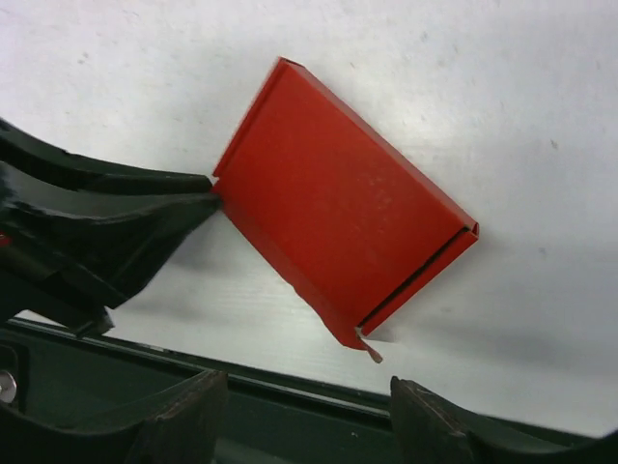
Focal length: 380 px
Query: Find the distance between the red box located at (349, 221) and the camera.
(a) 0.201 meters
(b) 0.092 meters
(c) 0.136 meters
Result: a
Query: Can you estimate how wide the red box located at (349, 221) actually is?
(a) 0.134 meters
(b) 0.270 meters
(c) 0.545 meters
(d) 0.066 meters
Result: a
